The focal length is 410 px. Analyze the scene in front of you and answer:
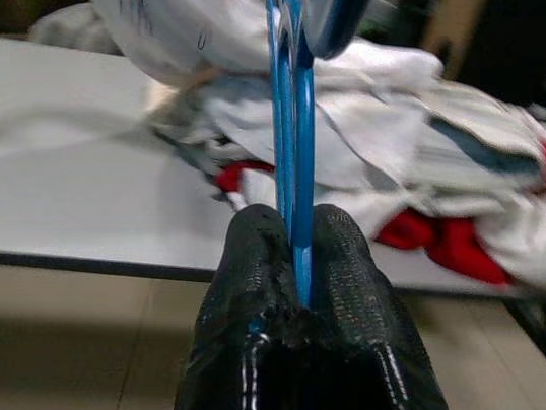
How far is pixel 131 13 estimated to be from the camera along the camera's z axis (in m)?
0.392

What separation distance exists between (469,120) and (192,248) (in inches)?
10.65

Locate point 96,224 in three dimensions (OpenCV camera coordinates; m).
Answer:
(-0.152, 0.017, 0.349)

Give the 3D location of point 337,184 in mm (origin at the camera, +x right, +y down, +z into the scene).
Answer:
(58, -19, 380)

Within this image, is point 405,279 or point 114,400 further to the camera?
point 114,400

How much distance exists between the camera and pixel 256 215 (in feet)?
0.269

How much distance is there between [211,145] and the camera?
1.491 ft

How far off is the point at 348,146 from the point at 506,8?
33.37 inches

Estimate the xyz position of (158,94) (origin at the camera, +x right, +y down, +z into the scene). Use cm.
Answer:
(-18.0, -17.3, 63.6)

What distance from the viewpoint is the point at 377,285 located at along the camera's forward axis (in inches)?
2.62

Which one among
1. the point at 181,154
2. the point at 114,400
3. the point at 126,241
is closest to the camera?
the point at 126,241

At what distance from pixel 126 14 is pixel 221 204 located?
209mm

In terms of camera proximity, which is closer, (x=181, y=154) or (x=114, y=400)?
(x=181, y=154)

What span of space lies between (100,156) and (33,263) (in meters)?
0.171

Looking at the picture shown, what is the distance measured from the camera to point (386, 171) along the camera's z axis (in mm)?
371

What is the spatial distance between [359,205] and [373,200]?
13 mm

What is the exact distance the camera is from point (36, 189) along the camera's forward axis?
1.249 feet

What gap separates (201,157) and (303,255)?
0.407m

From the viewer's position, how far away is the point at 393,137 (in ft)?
1.220

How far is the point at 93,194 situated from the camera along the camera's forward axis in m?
0.388

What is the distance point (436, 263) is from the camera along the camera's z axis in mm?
378

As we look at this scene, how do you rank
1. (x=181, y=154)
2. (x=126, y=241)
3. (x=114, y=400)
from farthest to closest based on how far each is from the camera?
(x=114, y=400) > (x=181, y=154) > (x=126, y=241)

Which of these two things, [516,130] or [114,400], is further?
[114,400]
